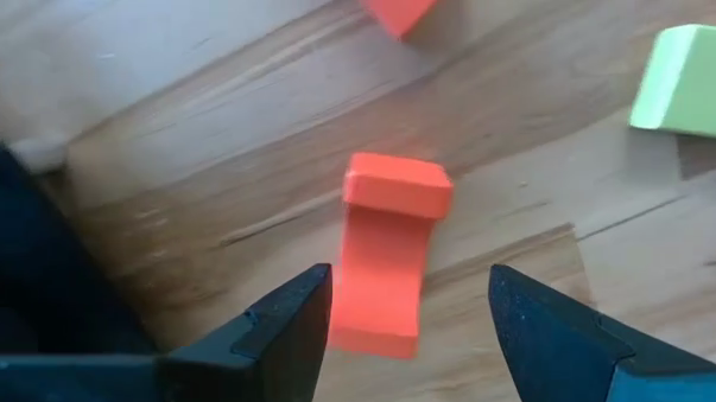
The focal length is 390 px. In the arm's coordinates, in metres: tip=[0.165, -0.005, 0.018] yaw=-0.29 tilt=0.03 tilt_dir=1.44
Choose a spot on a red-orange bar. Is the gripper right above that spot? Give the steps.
Red-orange bar: pixel (386, 256)
Where the gripper would land: (413, 256)
Offset right in the image ≈ -0.009 m
Offset up in the image ≈ 0.000 m
Image right, in the arm's axes = (cos(yaw), sin(yaw)) = (cos(-0.29), sin(-0.29)) = (0.958, -0.286)
Image up, in the arm's axes = (-sin(yaw), cos(yaw)) = (0.286, 0.958)
Move = offset right × image right + offset up × image up = -0.009 × (0.958, -0.286) + 0.000 × (0.286, 0.958) = (-0.009, 0.003) m
New position = tip + move = (0.165, -0.005) + (-0.009, 0.003) = (0.156, -0.002) m
Distance to move = √((-0.009)² + 0.003²) = 0.009 m
Lined up (within 0.02 m)? 0.009 < 0.02, so yes
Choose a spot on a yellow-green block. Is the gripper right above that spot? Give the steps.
Yellow-green block: pixel (702, 81)
Where the gripper would land: (413, 256)
Offset right in the image ≈ 0.083 m
Offset up in the image ≈ 0.055 m
Image right, in the arm's axes = (cos(yaw), sin(yaw)) = (cos(-0.29), sin(-0.29)) = (0.958, -0.286)
Image up, in the arm's axes = (-sin(yaw), cos(yaw)) = (0.286, 0.958)
Move = offset right × image right + offset up × image up = 0.083 × (0.958, -0.286) + 0.055 × (0.286, 0.958) = (0.095, 0.029) m
New position = tip + move = (0.165, -0.005) + (0.095, 0.029) = (0.260, 0.024) m
Distance to move = √(0.095² + 0.029²) = 0.099 m
Lined up (within 0.02 m)? 0.099 ≥ 0.02, so no
